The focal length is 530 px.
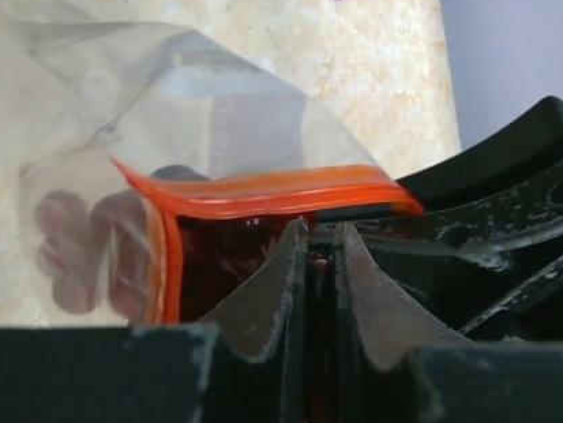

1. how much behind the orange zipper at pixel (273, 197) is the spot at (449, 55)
65.5 centimeters
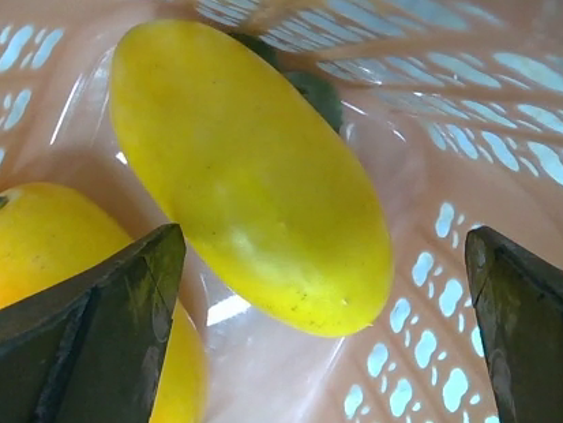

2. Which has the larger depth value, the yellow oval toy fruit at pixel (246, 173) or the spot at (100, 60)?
The spot at (100, 60)
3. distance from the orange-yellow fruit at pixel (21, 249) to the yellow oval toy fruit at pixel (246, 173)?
6.9 centimeters
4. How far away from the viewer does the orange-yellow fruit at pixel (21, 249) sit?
15.7 centimeters
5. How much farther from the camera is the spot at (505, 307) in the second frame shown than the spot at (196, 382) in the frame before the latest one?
7.9 centimeters
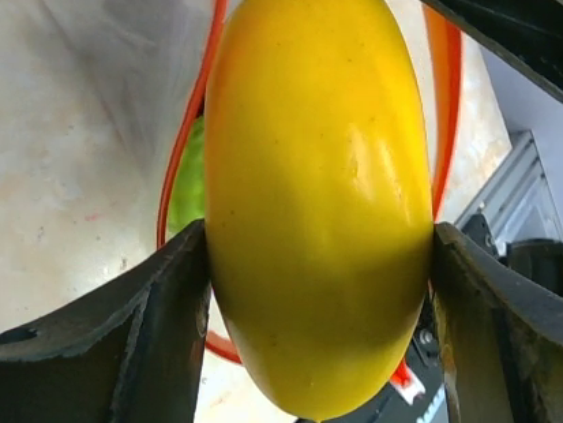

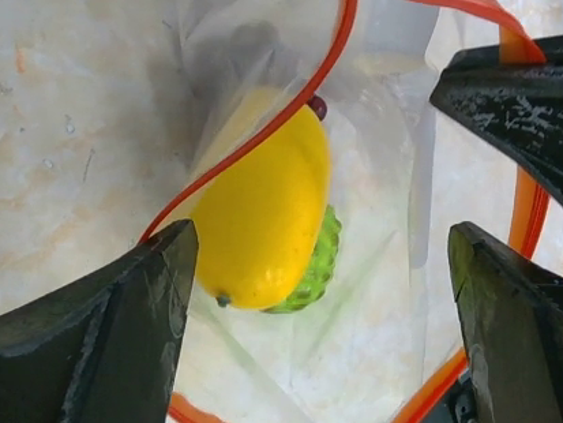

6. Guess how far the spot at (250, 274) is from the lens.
24.5 centimeters
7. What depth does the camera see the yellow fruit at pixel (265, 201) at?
24.6 centimeters
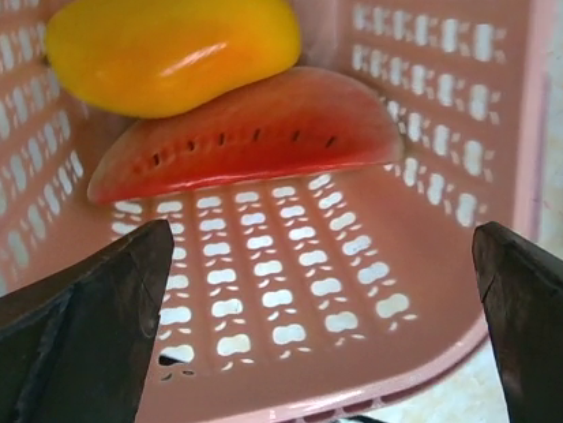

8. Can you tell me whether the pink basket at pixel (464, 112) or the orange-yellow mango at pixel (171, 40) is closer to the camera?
The pink basket
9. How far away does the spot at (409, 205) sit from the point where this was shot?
25.4 centimeters
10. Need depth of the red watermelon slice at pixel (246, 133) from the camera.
25.8 centimeters
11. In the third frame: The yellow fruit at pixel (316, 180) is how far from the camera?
10.9 centimeters
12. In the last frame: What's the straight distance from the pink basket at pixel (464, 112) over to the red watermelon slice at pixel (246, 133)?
10.4 centimeters
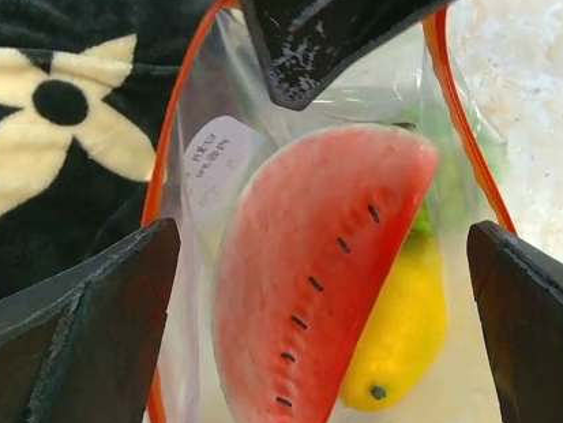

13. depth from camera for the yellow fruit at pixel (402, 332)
27.3 centimeters
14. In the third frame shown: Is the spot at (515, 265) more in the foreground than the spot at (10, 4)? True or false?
False
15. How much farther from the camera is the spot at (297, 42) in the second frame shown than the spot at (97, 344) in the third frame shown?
9.0 centimeters
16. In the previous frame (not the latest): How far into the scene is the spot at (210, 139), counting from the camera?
25.9 centimeters
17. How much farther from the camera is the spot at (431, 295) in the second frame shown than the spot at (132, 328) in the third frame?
11.2 centimeters
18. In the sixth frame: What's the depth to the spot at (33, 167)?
34.4 centimeters
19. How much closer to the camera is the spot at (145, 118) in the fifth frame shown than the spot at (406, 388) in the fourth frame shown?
20.2 centimeters
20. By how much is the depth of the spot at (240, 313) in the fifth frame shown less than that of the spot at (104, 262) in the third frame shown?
11.0 centimeters
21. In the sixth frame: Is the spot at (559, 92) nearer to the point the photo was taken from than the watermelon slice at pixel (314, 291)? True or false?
False
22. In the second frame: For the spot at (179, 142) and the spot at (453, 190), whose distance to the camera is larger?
The spot at (453, 190)
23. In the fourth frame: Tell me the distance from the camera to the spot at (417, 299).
47.9 centimeters
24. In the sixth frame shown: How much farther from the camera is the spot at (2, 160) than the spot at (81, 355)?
23.8 centimeters
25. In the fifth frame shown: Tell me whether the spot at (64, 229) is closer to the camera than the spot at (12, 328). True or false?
False
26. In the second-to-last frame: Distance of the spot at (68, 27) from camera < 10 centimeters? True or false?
False
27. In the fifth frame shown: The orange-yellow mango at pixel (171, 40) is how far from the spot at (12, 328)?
19.1 centimeters
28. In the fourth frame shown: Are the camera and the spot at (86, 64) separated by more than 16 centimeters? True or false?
True
